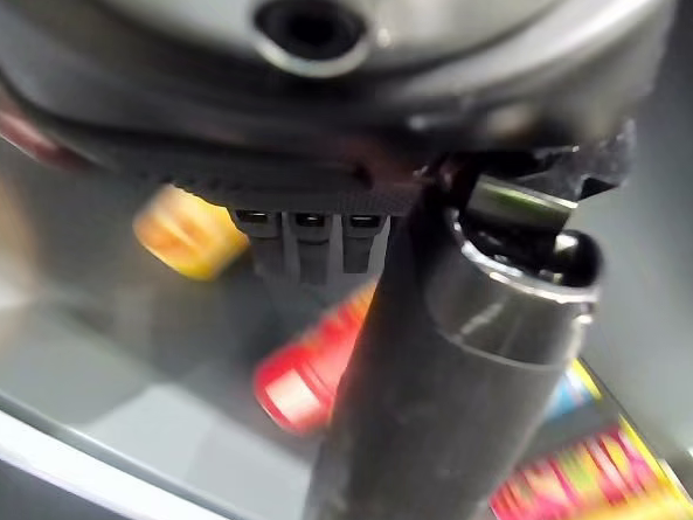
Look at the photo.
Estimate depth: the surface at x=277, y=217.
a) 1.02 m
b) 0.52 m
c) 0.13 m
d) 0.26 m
c
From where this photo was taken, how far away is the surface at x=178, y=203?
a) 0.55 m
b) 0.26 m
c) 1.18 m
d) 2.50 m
b
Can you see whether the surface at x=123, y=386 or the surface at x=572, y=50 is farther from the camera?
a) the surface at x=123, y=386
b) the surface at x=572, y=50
a
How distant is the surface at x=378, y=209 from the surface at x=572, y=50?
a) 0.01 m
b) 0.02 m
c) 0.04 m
c
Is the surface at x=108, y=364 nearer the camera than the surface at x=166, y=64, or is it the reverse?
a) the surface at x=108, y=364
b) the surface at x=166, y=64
b
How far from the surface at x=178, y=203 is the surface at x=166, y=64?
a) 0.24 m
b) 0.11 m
a
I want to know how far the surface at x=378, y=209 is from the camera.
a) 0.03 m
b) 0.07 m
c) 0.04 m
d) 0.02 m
b
